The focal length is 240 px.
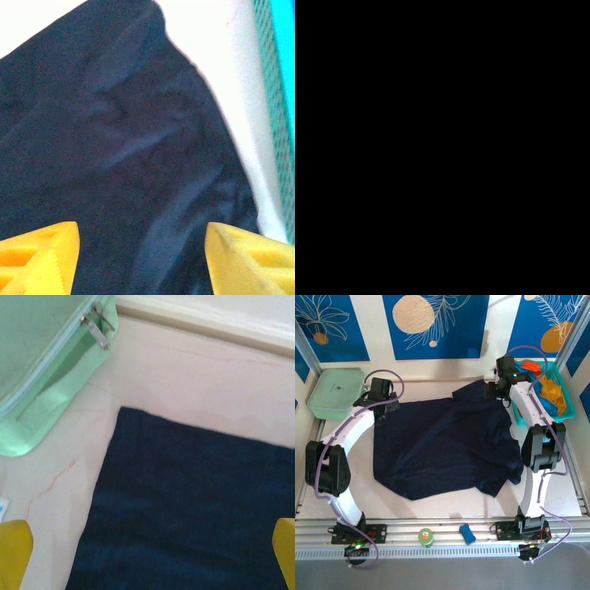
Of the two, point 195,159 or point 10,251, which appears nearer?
point 10,251

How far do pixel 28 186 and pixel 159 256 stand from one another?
0.16 m

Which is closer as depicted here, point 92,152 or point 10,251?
point 10,251

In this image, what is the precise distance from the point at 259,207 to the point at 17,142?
0.871ft

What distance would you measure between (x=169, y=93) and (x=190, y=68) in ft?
0.12

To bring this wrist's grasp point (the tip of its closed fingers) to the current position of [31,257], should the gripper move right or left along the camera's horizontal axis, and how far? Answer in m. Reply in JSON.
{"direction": "left", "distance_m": 0.033}

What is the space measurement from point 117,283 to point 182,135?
0.540ft

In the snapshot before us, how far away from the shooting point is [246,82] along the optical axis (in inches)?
10.16

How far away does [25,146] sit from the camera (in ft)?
0.86

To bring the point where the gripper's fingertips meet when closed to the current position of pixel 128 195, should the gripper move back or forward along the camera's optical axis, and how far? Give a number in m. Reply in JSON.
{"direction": "forward", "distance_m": 0.158}

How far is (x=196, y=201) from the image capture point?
24.6 cm

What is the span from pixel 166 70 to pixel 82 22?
112mm

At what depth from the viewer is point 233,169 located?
0.25 m

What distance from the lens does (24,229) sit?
251 millimetres

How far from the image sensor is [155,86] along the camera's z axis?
0.26 metres

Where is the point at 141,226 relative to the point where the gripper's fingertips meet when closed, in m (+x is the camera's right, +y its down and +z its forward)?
(-0.004, 0.047, 0.153)

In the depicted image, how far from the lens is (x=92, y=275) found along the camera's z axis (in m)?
0.24

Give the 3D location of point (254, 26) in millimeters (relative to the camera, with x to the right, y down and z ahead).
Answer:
(116, -131, 263)

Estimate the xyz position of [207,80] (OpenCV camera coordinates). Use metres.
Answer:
(0.064, -0.072, 0.261)

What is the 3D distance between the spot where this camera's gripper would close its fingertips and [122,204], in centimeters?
16.1

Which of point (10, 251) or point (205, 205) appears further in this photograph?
point (205, 205)

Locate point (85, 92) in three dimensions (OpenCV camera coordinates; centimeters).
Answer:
(-6.9, -6.0, 26.6)

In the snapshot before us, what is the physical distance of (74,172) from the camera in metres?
0.26

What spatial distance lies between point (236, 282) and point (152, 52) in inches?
9.65

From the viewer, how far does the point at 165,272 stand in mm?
237
